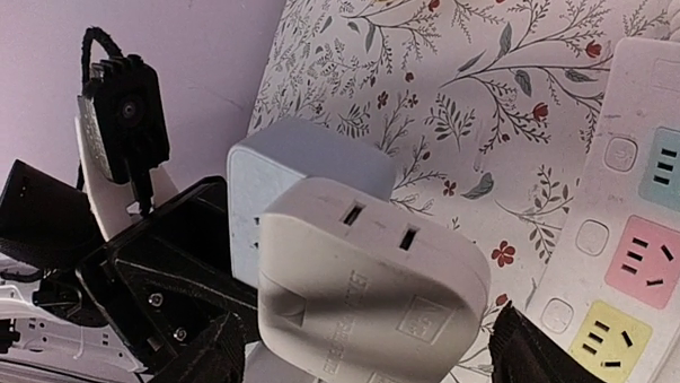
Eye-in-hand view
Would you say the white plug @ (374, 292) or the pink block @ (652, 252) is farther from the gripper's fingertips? The pink block.
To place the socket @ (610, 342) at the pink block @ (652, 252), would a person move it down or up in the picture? Up.
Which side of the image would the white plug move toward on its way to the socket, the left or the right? Right.
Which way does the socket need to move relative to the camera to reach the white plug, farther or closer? Closer.
